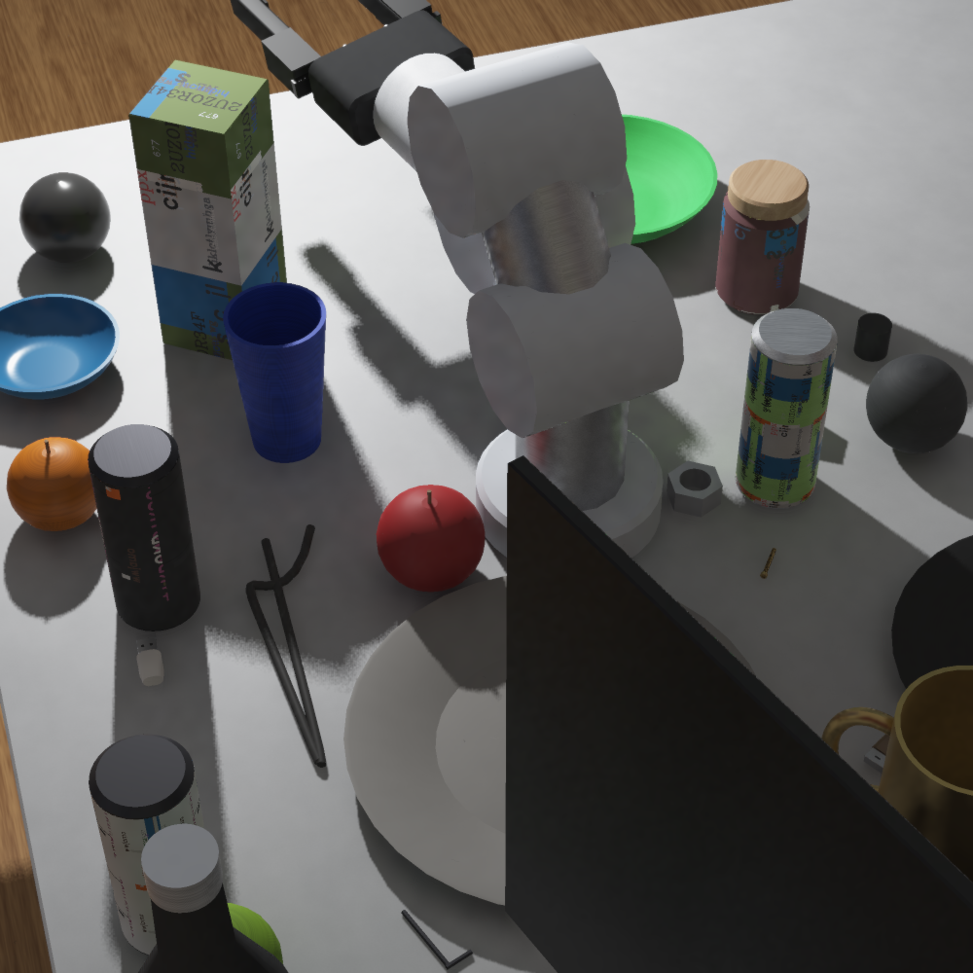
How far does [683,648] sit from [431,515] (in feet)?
1.691

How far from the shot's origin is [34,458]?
4.291 feet

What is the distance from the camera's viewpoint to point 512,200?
1195 mm

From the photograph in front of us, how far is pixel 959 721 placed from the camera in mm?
1146

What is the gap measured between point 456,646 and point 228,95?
1.300 feet

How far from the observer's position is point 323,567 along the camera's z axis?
131.6 centimetres

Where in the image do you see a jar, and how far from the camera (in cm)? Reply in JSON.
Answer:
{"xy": [763, 236], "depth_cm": 143.5}

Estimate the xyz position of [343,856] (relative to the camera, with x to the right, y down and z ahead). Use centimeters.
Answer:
(-8.0, 20.9, 115.8)

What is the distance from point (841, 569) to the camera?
131.3cm

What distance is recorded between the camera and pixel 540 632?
2.825ft

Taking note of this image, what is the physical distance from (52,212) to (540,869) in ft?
2.380

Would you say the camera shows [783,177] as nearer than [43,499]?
No

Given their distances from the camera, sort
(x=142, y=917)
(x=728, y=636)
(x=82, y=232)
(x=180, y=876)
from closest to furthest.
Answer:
1. (x=180, y=876)
2. (x=142, y=917)
3. (x=728, y=636)
4. (x=82, y=232)

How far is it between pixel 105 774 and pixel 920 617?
52.0 cm

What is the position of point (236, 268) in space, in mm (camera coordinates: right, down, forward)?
(-169, -148, 1394)

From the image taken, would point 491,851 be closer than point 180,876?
No

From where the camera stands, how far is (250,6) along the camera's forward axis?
148.5 centimetres

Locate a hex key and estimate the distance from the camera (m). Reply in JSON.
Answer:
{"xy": [433, 946], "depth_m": 1.113}

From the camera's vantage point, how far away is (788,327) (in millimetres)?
1277
